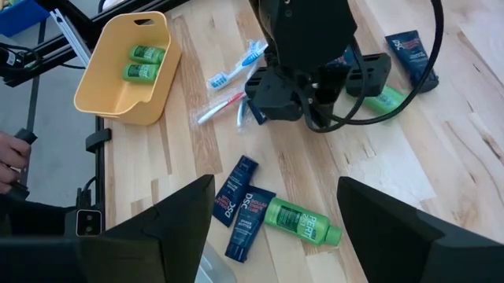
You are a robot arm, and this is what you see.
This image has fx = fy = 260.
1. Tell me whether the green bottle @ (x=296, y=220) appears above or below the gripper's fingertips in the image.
below
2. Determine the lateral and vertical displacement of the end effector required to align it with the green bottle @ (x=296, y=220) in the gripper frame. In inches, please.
1.7 to the right / 5.9 down
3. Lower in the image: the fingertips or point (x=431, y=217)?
point (x=431, y=217)
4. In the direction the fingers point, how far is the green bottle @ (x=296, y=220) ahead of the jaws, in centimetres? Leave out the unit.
17.2
